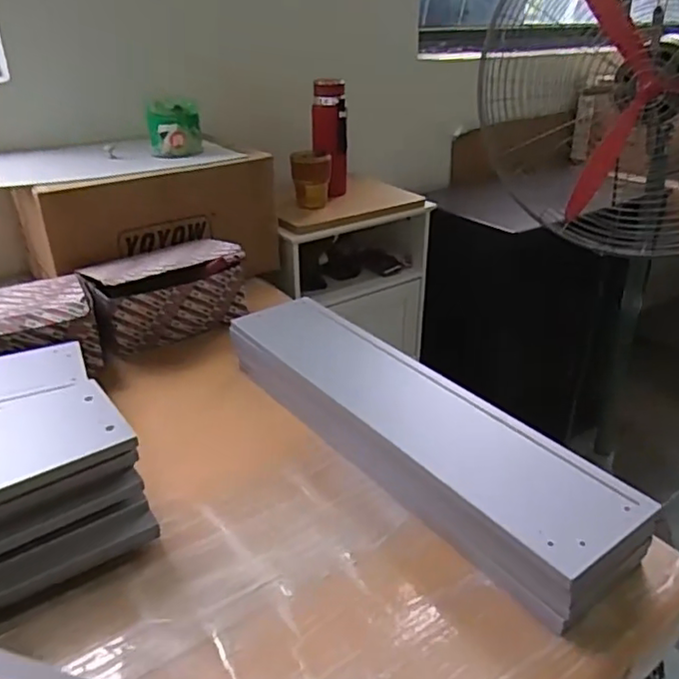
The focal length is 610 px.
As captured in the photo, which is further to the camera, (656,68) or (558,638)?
(656,68)

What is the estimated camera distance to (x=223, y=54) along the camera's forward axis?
1649 mm

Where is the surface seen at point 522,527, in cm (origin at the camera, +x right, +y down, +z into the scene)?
(15.6, 16.1, 51.8)

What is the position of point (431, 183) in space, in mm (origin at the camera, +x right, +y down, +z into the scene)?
(308, -521, 2023)

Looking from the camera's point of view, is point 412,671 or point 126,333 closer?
point 412,671

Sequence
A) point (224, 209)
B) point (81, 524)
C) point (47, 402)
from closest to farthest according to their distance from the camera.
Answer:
point (81, 524)
point (47, 402)
point (224, 209)

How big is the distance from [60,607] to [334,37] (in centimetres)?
163.2

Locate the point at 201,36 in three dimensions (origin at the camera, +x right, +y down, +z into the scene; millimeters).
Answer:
(-365, -799, 1599)

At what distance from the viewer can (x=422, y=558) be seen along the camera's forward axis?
0.589 metres

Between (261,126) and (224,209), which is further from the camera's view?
(261,126)

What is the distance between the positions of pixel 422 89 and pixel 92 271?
49.66 inches

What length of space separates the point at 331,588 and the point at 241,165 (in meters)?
0.848

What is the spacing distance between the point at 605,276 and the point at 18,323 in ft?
4.004

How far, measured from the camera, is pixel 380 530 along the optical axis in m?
0.629

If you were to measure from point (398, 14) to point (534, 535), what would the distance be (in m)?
1.629

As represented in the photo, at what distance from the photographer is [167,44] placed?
1.546 m

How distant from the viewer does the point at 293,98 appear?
5.823 ft

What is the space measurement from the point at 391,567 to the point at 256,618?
13.4cm

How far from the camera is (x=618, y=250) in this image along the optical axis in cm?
143.1

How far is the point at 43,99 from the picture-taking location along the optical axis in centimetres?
129.6

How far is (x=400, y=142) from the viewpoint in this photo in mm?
1924

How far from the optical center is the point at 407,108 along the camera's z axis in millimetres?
1872

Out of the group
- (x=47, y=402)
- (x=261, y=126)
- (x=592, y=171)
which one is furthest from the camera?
(x=261, y=126)
